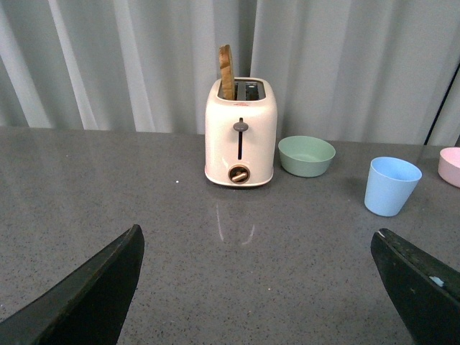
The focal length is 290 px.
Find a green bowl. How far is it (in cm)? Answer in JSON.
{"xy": [307, 154], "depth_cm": 66.4}
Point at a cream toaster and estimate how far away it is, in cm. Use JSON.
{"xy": [238, 132], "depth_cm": 47.7}
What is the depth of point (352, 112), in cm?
72.4
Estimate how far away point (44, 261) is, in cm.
40.0
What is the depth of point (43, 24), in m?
0.662
